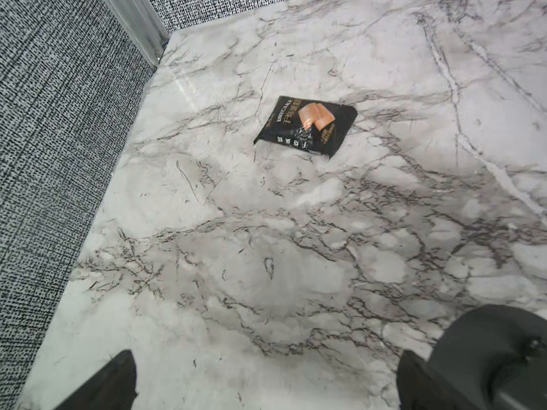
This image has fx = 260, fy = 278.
Q: Would a ruler show the black snack packet at pixel [309, 125] as wider than 4 inches? (Y/N)
A: N
Q: I'd like the real length of the black snack packet at pixel [309, 125], please. In inches, please. No need to be exact. Number only.
A: 3
